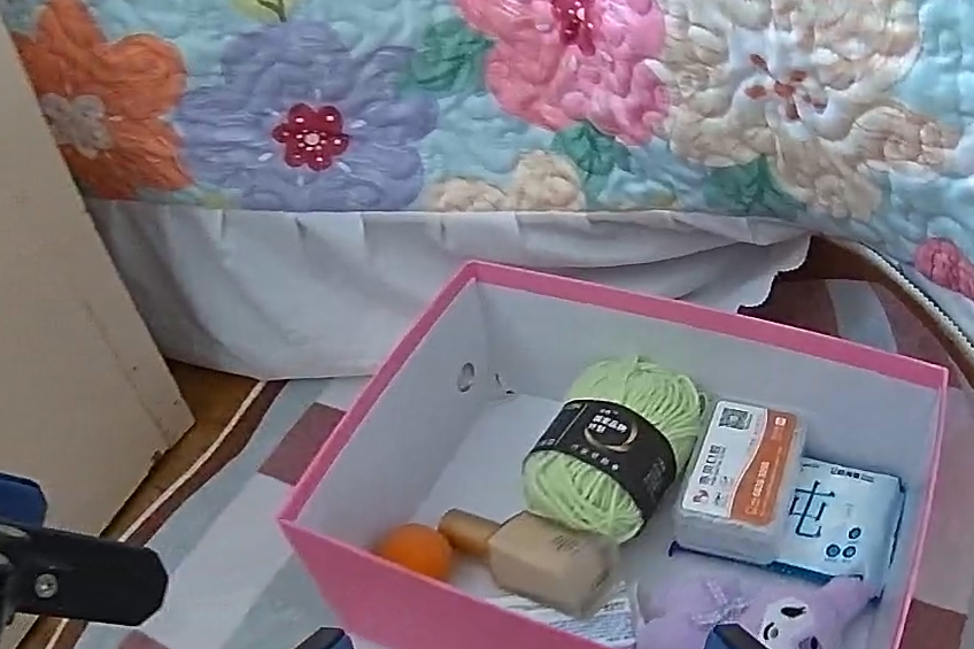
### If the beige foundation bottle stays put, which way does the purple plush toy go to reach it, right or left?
left

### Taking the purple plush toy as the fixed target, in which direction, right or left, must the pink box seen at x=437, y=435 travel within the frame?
right

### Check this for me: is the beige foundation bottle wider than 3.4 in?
no

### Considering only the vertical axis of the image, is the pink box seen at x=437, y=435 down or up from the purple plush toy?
up

